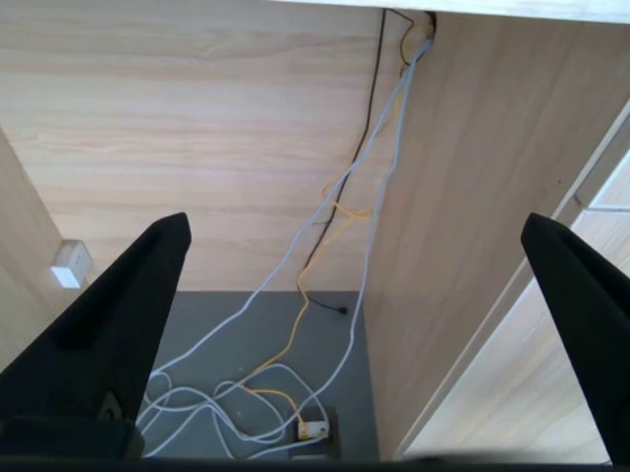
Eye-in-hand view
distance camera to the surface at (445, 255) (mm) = 579
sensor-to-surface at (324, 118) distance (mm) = 786
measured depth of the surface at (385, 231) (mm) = 905
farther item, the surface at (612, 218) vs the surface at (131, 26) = surface at (131, 26)
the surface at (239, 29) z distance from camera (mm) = 681
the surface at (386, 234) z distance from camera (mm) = 892
